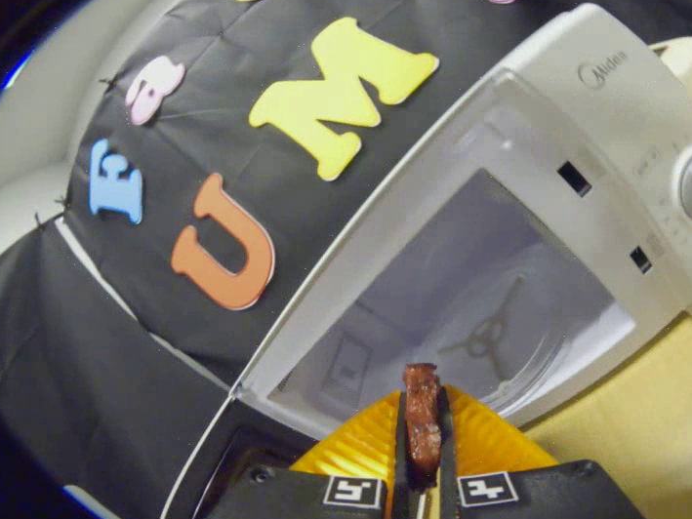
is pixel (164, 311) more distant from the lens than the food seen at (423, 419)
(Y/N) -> Y
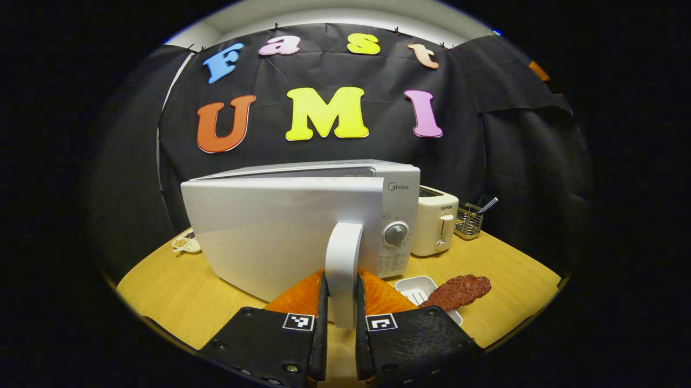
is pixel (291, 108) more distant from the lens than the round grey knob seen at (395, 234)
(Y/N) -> Y
